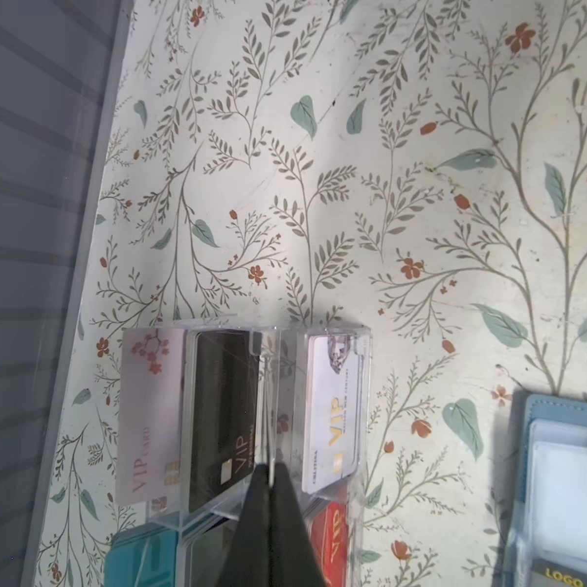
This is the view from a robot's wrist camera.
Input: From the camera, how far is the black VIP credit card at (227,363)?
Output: 18.4 centimeters
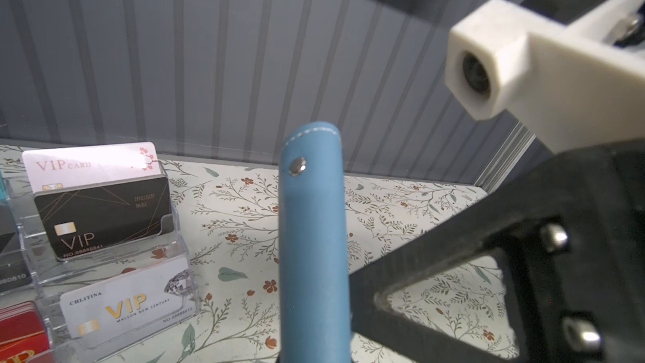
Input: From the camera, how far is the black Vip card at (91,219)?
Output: 21.0 centimeters
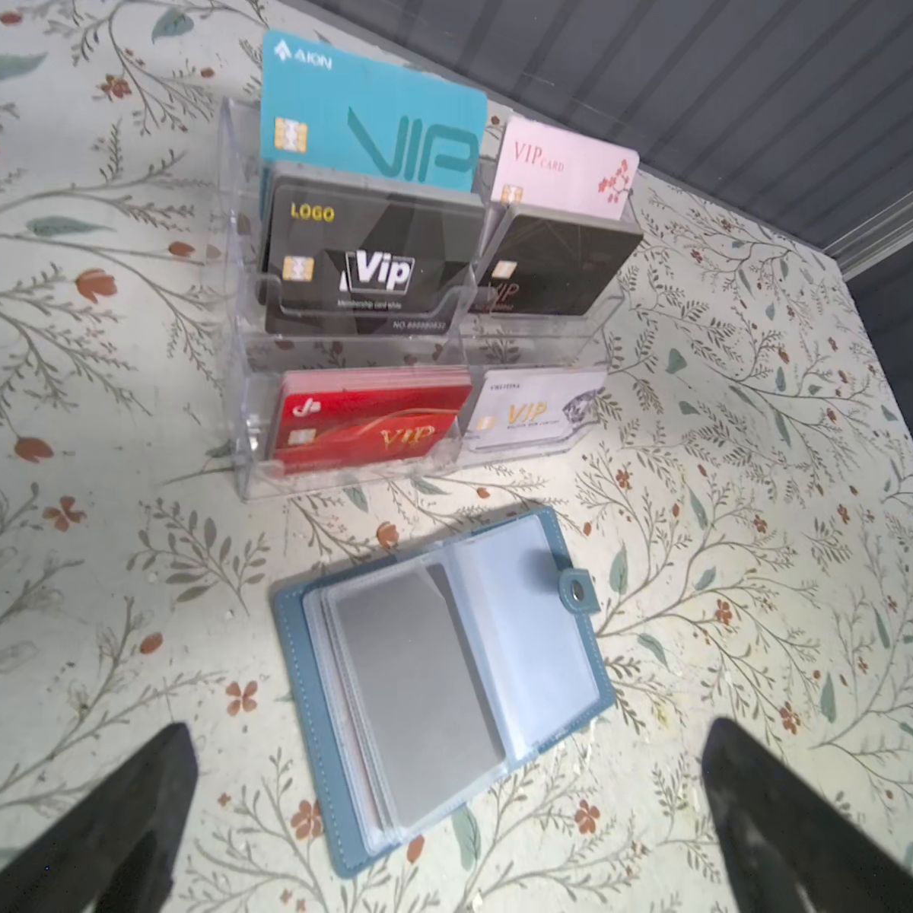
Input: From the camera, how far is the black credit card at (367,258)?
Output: 20.1 centimeters
